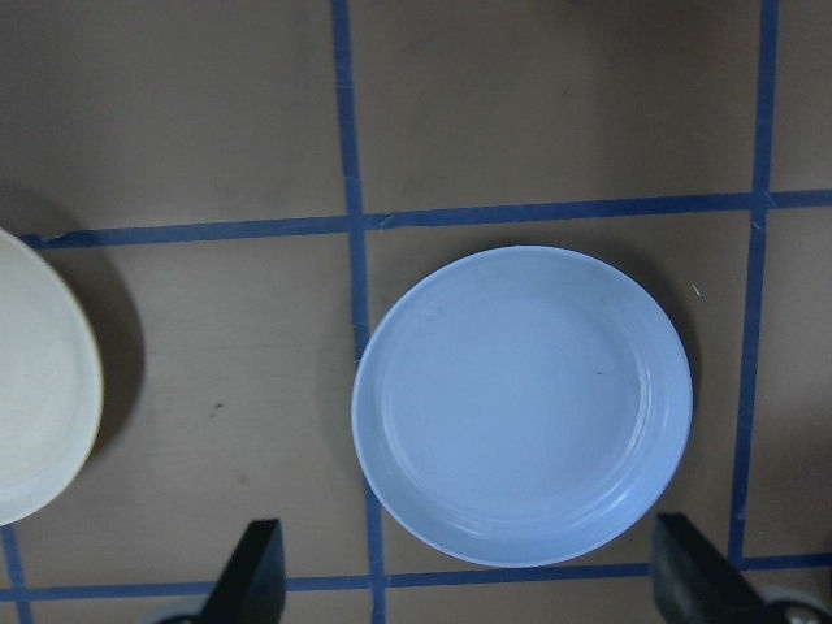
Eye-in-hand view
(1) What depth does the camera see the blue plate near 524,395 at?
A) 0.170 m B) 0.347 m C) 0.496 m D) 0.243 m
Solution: B) 0.347 m
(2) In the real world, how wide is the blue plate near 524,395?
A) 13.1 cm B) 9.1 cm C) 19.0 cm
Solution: C) 19.0 cm
